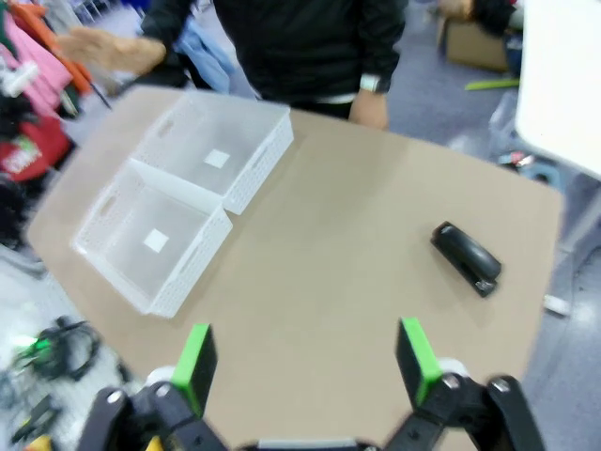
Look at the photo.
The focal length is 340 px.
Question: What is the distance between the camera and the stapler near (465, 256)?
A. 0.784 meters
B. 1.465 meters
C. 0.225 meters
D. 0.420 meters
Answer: D

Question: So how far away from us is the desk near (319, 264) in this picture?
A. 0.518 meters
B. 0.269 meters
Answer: A

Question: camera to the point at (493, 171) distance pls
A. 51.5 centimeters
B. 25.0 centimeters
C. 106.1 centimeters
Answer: A

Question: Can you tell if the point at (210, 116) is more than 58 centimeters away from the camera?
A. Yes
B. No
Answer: A

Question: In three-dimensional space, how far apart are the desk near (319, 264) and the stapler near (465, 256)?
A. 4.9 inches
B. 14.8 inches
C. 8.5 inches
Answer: C

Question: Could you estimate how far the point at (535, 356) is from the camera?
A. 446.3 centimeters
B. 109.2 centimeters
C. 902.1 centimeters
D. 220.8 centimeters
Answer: B

